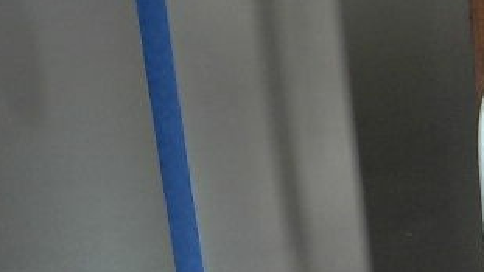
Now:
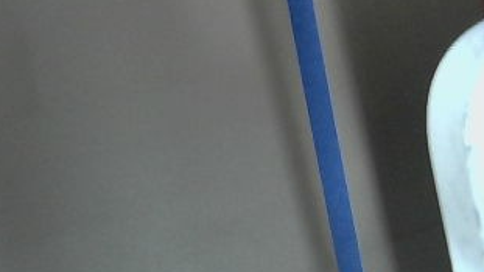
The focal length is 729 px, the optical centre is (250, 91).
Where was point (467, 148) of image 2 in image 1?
moved
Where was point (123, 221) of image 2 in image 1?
out of view
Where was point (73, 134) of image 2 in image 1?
out of view
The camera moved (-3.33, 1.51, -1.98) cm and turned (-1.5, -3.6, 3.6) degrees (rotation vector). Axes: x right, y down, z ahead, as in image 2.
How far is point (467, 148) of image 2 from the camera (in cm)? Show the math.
In image 1: it moved, so can't triangulate
Estimated depth ≈ 12.9 cm
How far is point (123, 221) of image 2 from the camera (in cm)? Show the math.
In image 1: out of view, so can't triangulate
Estimated depth ≈ 26.7 cm
